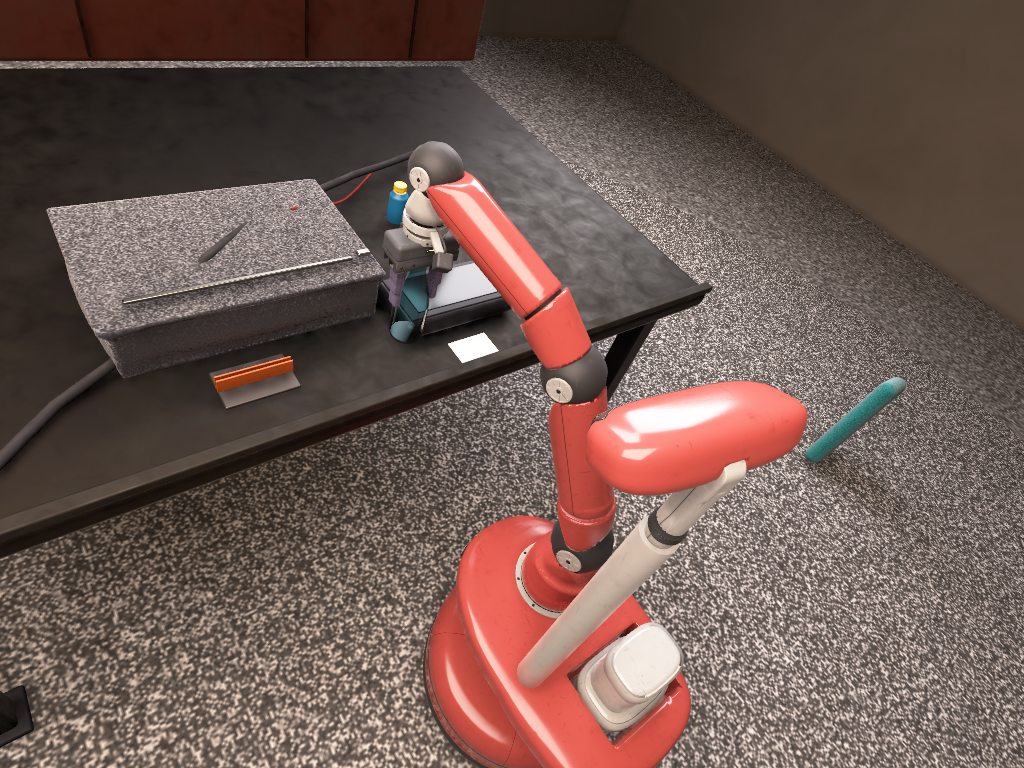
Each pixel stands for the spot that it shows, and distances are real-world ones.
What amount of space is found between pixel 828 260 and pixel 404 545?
10.023 ft

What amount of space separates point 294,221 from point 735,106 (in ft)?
14.442

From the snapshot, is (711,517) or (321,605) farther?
(711,517)

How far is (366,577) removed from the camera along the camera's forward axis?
1.572 metres

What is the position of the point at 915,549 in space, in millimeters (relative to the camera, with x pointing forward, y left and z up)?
(2152, -1463, -600)

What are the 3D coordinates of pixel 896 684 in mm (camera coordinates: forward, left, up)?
(1773, -1149, -898)

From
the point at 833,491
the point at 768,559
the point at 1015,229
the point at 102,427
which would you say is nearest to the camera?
the point at 102,427

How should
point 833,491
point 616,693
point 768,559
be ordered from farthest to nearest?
1. point 833,491
2. point 768,559
3. point 616,693

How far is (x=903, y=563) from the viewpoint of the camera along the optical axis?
209.3cm

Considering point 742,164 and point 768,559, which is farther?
point 742,164

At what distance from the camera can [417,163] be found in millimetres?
784

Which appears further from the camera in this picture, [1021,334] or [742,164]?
[742,164]

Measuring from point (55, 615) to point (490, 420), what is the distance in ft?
4.085

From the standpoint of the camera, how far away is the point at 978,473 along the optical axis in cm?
253.5

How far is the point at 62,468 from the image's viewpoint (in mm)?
797

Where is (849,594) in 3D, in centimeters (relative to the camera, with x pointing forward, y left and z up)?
(194.4, -110.6, -69.0)

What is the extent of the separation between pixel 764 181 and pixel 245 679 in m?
4.057

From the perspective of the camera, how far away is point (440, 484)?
1.816 meters

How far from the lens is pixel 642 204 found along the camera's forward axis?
333.3 centimetres

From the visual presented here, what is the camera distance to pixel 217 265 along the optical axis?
0.977 metres

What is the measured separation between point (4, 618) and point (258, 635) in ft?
1.744

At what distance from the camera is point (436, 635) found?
1.381m

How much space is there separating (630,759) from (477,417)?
1168mm
